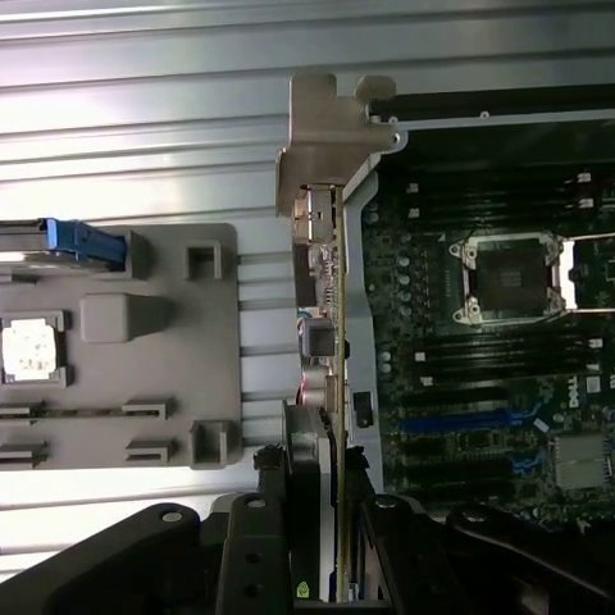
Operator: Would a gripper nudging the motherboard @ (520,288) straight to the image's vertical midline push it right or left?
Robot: left
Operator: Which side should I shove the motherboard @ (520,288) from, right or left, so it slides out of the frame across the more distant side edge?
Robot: right
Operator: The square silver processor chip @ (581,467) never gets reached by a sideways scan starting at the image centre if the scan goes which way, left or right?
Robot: left
